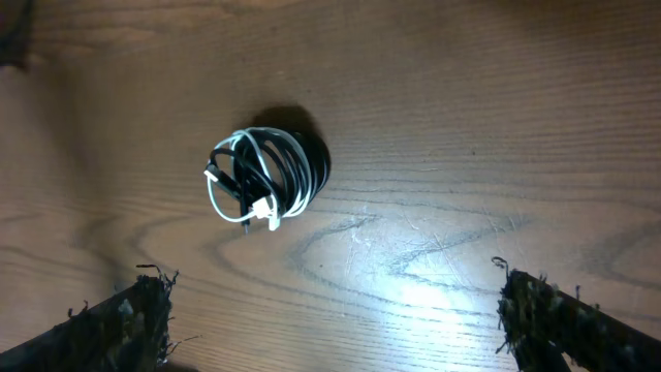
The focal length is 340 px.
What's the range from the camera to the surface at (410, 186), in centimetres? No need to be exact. It's about 27 cm away.
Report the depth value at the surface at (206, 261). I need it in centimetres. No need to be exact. 36 cm.
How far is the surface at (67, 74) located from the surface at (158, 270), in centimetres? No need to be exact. I'd say 24 cm.
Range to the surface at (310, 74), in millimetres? I'd estimate 278 mm.
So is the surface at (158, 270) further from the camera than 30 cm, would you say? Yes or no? Yes.
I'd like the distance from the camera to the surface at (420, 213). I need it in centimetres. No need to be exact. Looks like 27 cm.
